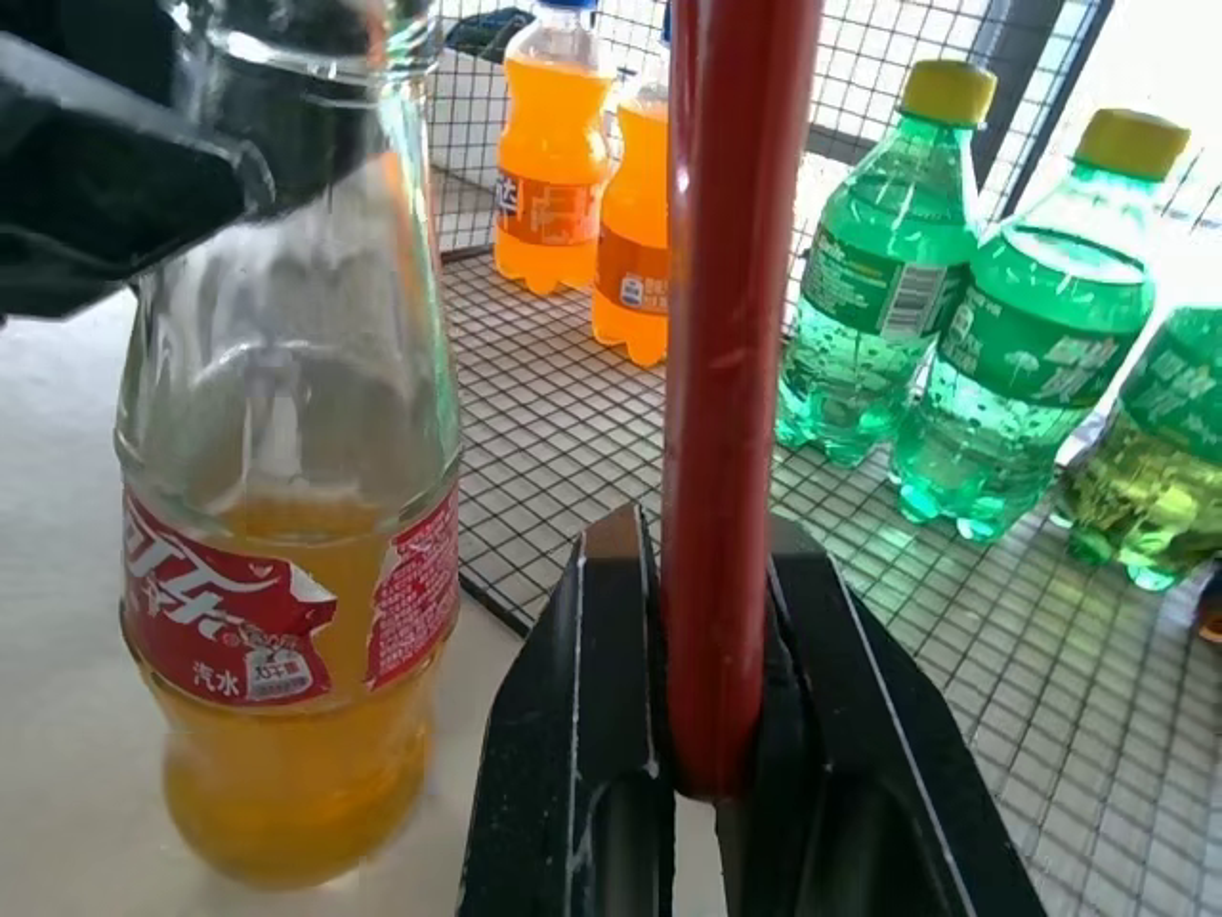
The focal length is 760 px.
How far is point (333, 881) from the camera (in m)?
0.182
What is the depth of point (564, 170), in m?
0.412
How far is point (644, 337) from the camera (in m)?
0.400
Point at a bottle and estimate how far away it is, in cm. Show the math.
Location: (289, 516)
Opposite edges: (115, 443), (459, 443)
Size in the image = 459 − 115 = 344 px
Real size ≈ 5.7 cm
Depth = focal length × real size ÷ size in the image = 760 × 5.7 ÷ 344 = 12.6 cm
